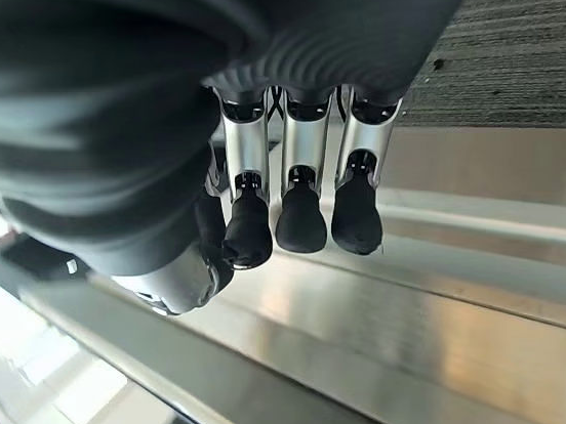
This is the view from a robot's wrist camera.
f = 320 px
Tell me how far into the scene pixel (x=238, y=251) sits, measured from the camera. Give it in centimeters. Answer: 11.0 centimeters
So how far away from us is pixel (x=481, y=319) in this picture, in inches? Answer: 5.7 inches
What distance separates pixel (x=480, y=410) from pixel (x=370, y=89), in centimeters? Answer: 14.1 centimeters
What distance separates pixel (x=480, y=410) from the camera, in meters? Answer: 0.133 meters
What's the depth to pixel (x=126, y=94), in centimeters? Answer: 4.0 centimeters
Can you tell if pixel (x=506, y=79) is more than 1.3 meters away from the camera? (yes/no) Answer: no
